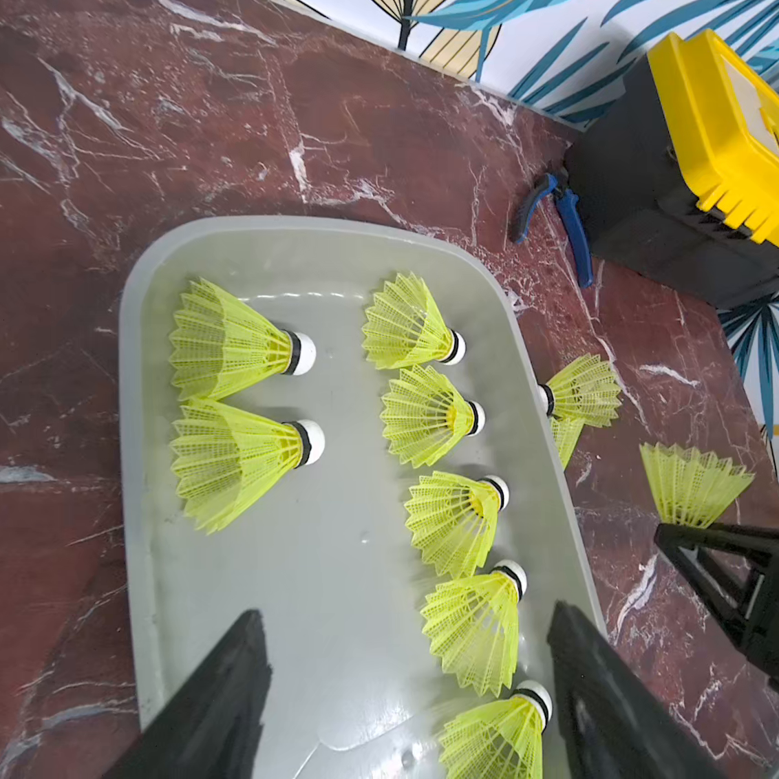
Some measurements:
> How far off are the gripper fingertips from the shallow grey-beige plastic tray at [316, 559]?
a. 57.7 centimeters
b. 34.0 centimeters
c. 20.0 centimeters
c. 20.0 centimeters
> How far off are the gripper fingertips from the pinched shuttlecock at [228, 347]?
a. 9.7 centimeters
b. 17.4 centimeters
b. 17.4 centimeters
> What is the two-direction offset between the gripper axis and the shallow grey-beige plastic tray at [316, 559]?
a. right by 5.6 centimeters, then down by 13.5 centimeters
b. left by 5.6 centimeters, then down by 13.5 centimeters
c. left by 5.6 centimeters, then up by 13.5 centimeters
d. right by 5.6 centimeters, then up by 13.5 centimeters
b. left by 5.6 centimeters, then down by 13.5 centimeters
